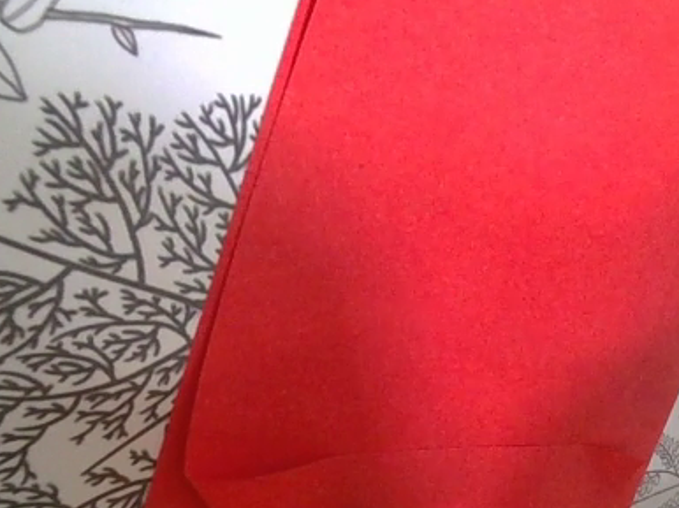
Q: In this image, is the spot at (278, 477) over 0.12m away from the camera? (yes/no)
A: No.
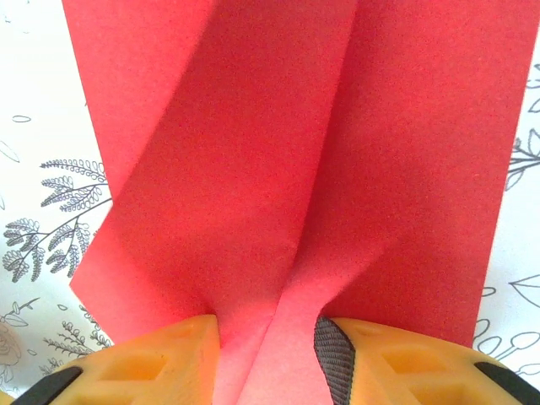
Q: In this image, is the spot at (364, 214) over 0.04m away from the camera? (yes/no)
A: Yes.
